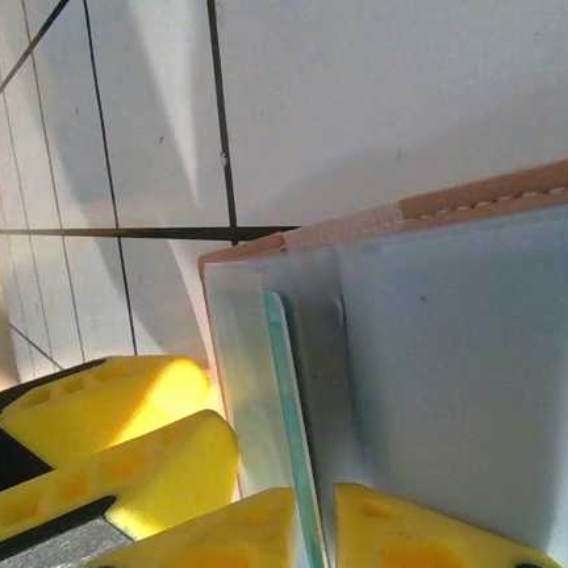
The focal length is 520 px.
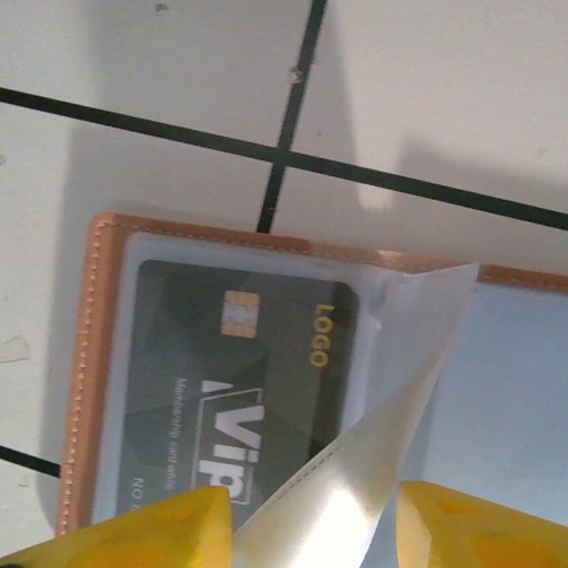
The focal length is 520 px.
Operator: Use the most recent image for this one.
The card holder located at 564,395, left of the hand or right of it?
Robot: To line up with the card holder located at 564,395, the gripper must shift right.
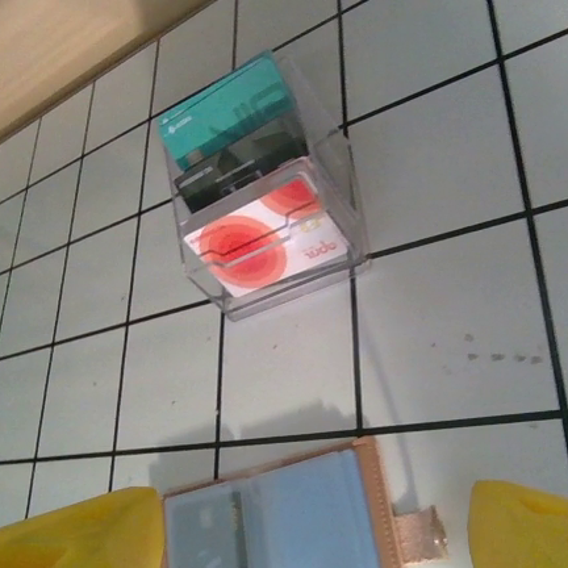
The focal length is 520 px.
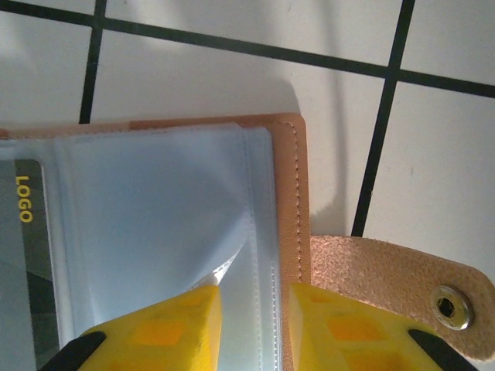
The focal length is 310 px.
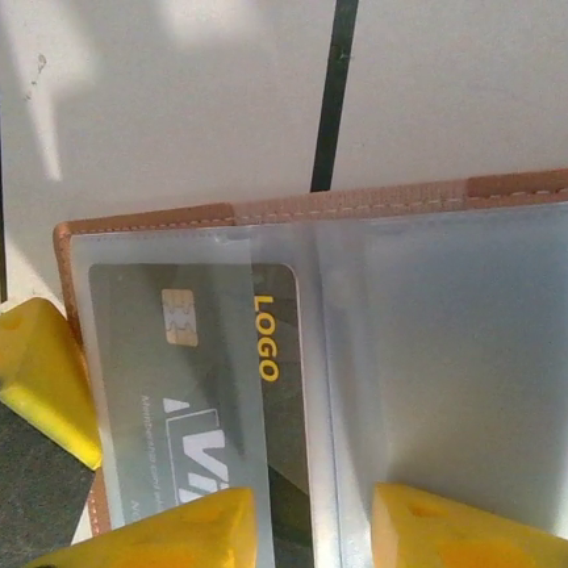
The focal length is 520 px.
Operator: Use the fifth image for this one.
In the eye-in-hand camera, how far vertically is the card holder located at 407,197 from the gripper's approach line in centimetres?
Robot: The vertical component of the card holder located at 407,197's offset from the gripper axis, in the wrist image, is 5.4 centimeters up.
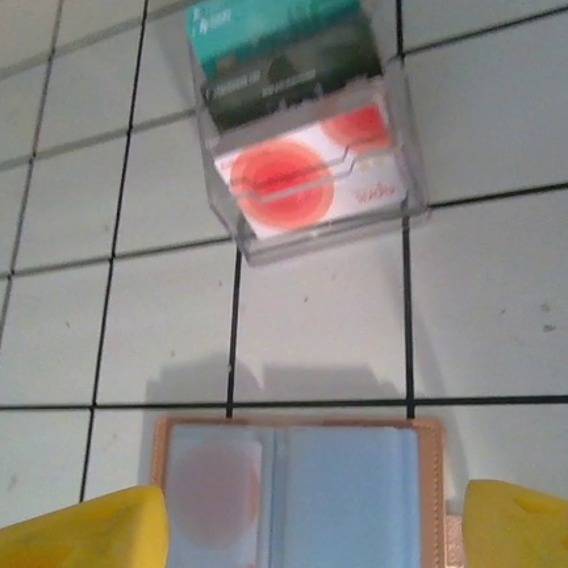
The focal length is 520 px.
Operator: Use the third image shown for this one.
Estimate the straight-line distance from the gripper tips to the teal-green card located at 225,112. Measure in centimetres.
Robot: Measured at the fingertips, my distance to the teal-green card located at 225,112 is 27.6 centimeters.
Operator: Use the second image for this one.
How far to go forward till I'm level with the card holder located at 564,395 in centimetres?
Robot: Projected onto the approach axis, the distance from the fingertips to the card holder located at 564,395 comes to 3.5 centimeters.
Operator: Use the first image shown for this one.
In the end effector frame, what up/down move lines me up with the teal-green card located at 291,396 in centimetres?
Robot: Aligning the fingers with the teal-green card located at 291,396, as seen in the wrist camera, takes a vertical move of 0.3 centimeters up.
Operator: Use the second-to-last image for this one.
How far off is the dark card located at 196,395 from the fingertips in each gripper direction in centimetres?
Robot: The fingertips will meet the dark card located at 196,395 after a gripper-frame move of 2.2 centimeters left, 1.5 centimeters up and 1.5 centimeters forward.
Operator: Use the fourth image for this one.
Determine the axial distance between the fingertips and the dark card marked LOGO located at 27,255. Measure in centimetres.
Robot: The approach-axis offset between the TCP and the dark card marked LOGO located at 27,255 is 1.0 centimeters.
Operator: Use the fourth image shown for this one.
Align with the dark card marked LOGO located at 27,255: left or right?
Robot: Aligning the TCP with the dark card marked LOGO located at 27,255 requires a shift to the left.
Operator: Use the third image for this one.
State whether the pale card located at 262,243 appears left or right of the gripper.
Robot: Compared with the jaws, the pale card located at 262,243 is off to the left.
